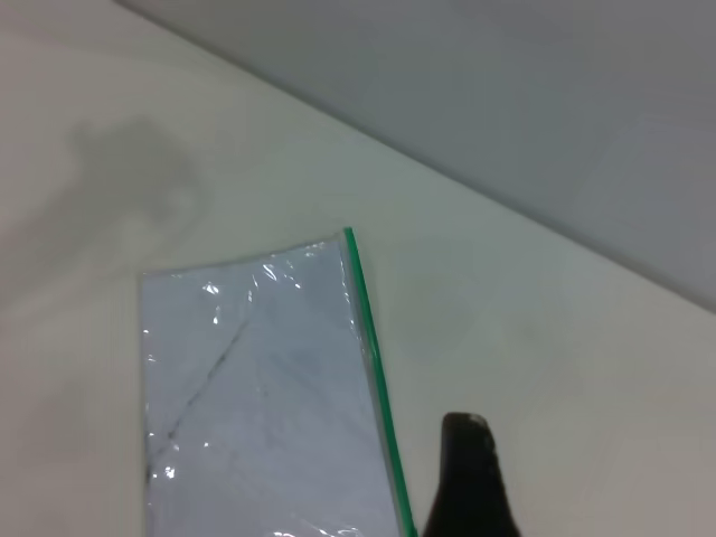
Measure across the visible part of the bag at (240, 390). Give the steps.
Physical size ≈ 22.5 cm
Edge pixels: (143, 394), (375, 386)
Size in pixels = √((375 − 143)² + (394 − 386)²) = 232 px
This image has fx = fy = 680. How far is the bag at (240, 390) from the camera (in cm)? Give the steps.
Distance from the camera = focal length × physical size / size in pixels = 680 × 22.5 / 232 = 65.9 cm
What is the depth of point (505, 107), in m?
0.658
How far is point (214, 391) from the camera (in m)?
0.666
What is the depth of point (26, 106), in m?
0.837
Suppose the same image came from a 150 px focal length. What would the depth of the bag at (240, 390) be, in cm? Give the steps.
Distance from the camera = focal length × physical size / size in pixels = 150 × 22.5 / 232 = 14.5 cm
